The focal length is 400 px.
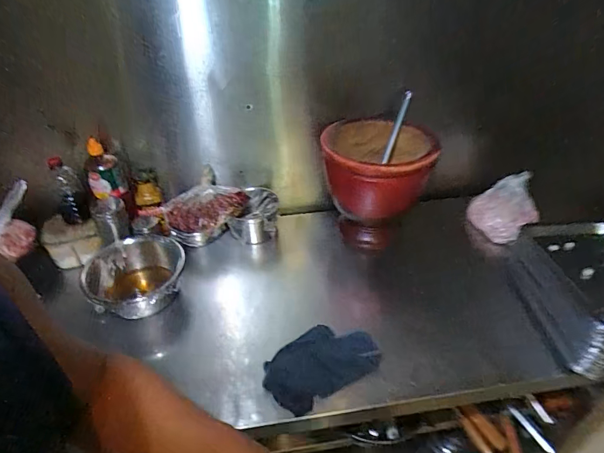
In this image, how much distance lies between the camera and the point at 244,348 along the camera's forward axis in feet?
2.612

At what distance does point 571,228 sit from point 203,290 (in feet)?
2.794

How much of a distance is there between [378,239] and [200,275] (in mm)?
446

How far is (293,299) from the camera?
898mm

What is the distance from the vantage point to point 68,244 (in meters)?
0.936

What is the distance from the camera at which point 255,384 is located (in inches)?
28.66

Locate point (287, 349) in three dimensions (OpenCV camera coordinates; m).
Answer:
(-0.028, 0.239, 0.774)

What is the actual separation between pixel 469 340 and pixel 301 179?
56.4 cm

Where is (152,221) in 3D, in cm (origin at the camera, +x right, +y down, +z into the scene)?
(-36.9, -1.3, 98.3)

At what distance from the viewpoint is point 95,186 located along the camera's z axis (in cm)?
92.3

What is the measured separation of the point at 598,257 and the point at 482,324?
28.5 cm

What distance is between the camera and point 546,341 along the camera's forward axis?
0.781 m

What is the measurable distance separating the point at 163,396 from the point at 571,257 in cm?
84.2

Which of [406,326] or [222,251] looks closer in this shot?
[406,326]

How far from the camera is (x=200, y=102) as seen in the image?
0.937m

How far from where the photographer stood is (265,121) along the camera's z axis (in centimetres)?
99.2

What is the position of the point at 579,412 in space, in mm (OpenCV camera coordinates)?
(683, 459, 982)

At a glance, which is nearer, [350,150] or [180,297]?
[180,297]

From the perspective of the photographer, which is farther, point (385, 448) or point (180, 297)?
point (385, 448)

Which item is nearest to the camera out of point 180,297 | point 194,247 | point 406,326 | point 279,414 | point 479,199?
point 279,414

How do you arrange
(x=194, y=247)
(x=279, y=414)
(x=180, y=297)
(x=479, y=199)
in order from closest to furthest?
(x=279, y=414)
(x=180, y=297)
(x=194, y=247)
(x=479, y=199)

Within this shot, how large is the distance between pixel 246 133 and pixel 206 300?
0.435 metres

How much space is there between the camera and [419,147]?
40.05 inches
